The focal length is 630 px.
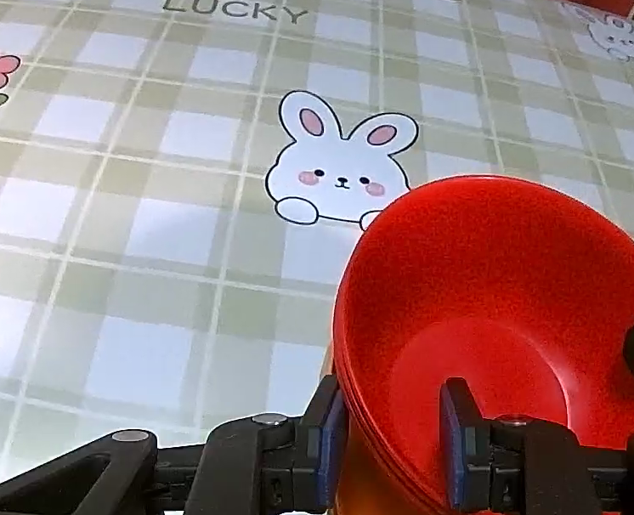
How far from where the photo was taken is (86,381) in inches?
7.70

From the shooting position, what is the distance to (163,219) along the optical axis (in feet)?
0.807

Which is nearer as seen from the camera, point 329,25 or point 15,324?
point 15,324

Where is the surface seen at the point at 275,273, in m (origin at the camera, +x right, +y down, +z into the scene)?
(-0.016, 0.006, 0.241)

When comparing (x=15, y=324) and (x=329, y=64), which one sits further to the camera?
(x=329, y=64)

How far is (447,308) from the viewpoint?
20.6cm

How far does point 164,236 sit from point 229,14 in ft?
0.591

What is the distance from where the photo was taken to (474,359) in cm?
20.3

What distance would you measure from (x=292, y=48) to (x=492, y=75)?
0.415 feet

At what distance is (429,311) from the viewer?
7.96 inches

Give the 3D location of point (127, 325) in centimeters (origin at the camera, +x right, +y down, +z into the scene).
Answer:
(-6.6, 2.3, 21.3)

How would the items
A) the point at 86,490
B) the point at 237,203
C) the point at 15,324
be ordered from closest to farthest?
the point at 86,490 < the point at 15,324 < the point at 237,203

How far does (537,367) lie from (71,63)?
26.2 cm

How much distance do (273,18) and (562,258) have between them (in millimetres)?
242

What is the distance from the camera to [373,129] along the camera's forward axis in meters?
0.310

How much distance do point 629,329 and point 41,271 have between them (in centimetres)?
20.6

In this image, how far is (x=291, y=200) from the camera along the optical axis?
267 mm

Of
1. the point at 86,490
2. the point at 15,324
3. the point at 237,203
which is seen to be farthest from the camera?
the point at 237,203

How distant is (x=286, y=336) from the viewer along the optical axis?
223 mm

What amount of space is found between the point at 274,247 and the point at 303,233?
15 millimetres

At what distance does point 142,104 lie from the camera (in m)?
0.290

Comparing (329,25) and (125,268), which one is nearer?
(125,268)

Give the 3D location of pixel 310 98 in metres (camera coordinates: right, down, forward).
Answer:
(-0.004, -0.081, 0.317)
